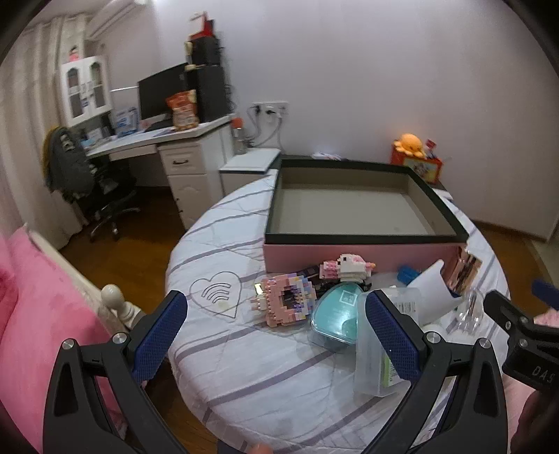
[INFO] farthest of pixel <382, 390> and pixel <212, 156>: Pixel <212, 156>.
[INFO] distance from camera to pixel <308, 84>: 115.3 centimetres.
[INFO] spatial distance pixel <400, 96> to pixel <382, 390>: 153.5 centimetres.
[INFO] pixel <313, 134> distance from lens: 136.3 centimetres.
